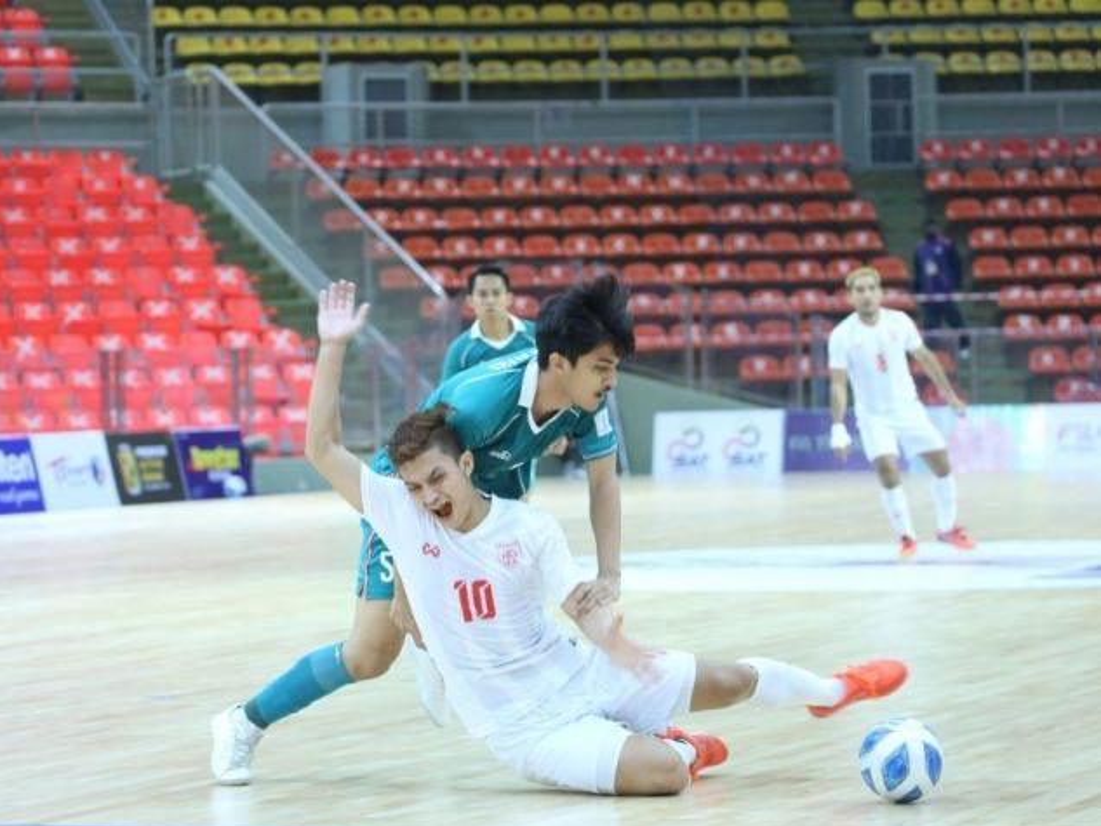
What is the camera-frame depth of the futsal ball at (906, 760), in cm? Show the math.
Opposite edges: (858, 760), (944, 760)
Real size across the view ≈ 25.4 cm
Size in pixels = 944 - 858 = 86 px
Focal length ≈ 2450 px
Distance from the camera = focal length · real size / size in pixels = 2450 · 25.4 / 86 = 723.6 cm
